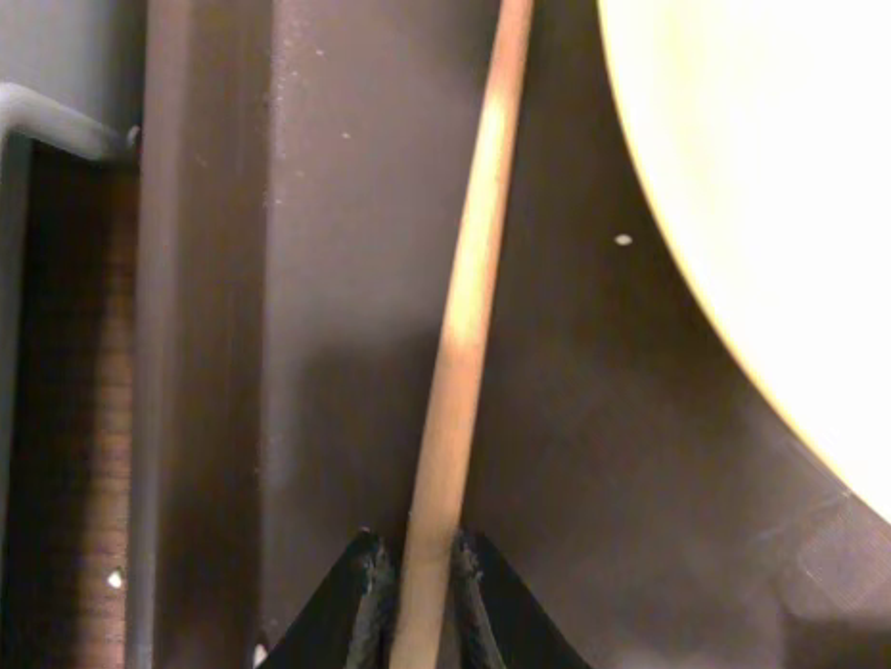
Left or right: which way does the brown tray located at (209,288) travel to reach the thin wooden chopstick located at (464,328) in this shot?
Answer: right
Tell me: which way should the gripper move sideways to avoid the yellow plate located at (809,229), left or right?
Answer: left
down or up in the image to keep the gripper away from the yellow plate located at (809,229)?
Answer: down
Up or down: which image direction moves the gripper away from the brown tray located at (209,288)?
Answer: down
